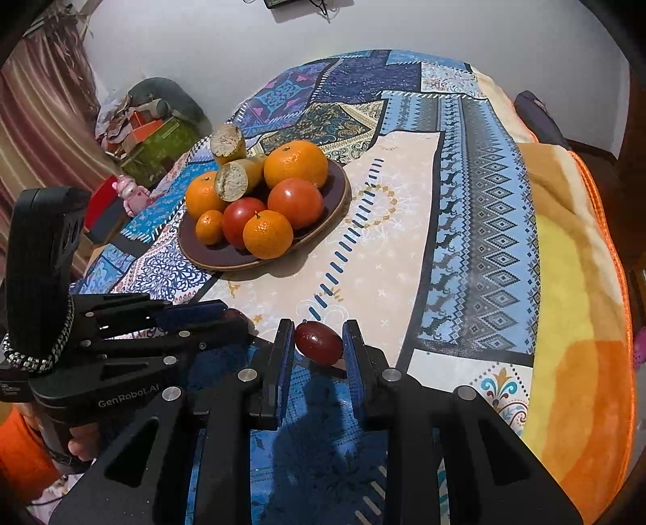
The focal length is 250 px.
**Does point (x=337, y=206) lie farther from the camera than point (x=490, y=341)?
Options: No | Yes**
Yes

**For this image, determine the depth of point (x=494, y=322).
Options: 5.6 centimeters | 2.6 centimeters | 12.1 centimeters | 1.2 centimeters**
12.1 centimeters

**For point (x=342, y=190) and point (x=121, y=133), which is farther from the camera?
Options: point (x=342, y=190) | point (x=121, y=133)**
point (x=121, y=133)

**Roughly how far is point (x=490, y=341) from point (x=342, y=190) in the actual scene?
Options: 34.8 centimeters | 67.4 centimeters | 18.0 centimeters**
18.0 centimeters

**Quick check: how far is point (x=121, y=133) from point (x=494, y=322)?
Options: 126.4 centimeters | 481.0 centimeters | 308.1 centimeters | 197.3 centimeters**
197.3 centimeters

**What distance is point (x=117, y=379) from the camera at?
Options: 7.5 centimeters | 5.2 centimeters**
7.5 centimeters

**Please compute the straight-line distance between point (x=337, y=206) and point (x=299, y=339).
Options: 8.1 centimeters | 5.1 centimeters | 3.2 centimeters | 13.0 centimeters**
13.0 centimeters

